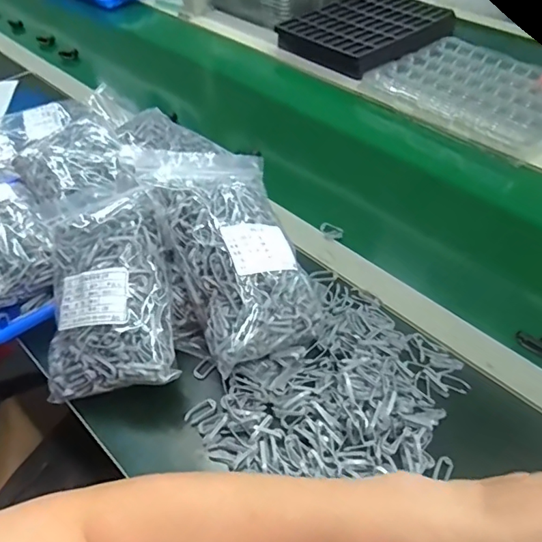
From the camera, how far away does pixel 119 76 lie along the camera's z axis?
1.292 metres

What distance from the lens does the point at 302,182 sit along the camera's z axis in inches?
48.33

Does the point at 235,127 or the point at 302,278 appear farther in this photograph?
the point at 235,127

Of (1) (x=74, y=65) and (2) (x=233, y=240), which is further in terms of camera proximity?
(1) (x=74, y=65)

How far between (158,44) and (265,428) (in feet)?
3.465

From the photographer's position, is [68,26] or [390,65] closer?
[390,65]

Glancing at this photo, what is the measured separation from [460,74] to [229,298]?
24.92 inches

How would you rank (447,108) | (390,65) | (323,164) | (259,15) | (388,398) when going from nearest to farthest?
(388,398), (447,108), (390,65), (259,15), (323,164)

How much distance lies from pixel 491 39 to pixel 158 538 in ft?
3.235

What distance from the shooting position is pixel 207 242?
0.435 metres

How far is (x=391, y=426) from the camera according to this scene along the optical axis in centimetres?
40.7

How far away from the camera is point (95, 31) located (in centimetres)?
122.4

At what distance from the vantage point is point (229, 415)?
41.8 centimetres

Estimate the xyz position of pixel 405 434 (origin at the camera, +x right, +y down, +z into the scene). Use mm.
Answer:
(113, 137, 401)

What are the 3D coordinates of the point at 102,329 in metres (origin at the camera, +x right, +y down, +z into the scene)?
(-0.146, 0.051, 0.413)

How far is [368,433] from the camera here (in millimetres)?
401

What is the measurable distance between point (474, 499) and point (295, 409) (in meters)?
0.173

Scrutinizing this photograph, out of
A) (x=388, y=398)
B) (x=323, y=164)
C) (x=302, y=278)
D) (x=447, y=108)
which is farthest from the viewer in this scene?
(x=323, y=164)

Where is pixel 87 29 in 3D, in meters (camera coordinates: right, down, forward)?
(-0.459, -0.600, 1.232)

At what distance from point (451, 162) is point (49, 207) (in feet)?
1.884

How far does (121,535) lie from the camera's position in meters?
0.282

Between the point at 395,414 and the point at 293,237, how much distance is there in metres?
0.237

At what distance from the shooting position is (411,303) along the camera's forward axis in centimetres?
52.8
